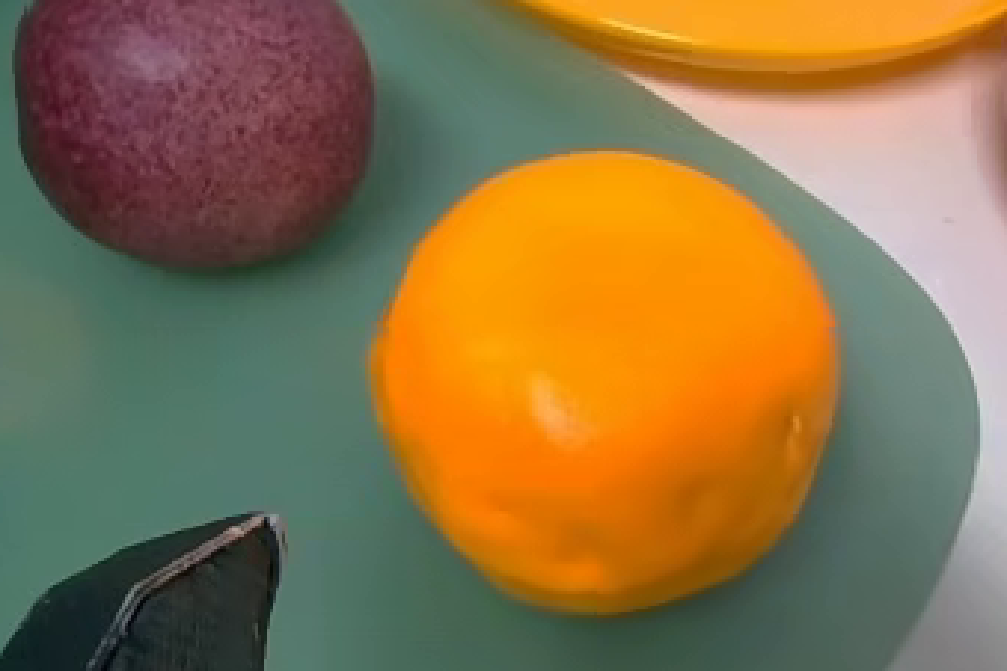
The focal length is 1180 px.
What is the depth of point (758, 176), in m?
0.273
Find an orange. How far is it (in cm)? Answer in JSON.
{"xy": [604, 378], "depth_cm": 16.2}
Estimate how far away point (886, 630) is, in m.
0.207
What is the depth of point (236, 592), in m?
0.089
